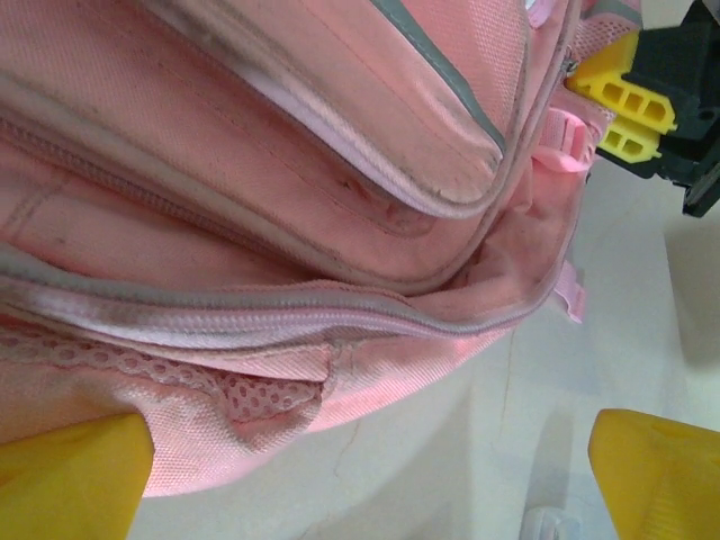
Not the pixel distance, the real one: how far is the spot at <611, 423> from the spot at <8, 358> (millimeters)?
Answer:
113
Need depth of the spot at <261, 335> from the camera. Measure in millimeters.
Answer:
99
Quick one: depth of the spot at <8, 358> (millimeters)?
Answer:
78
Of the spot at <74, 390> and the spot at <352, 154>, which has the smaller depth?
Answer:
spot at <74, 390>
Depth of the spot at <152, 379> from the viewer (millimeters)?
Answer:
92
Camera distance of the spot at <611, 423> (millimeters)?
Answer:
86
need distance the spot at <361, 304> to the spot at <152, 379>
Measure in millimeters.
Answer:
50
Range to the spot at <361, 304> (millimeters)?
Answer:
112
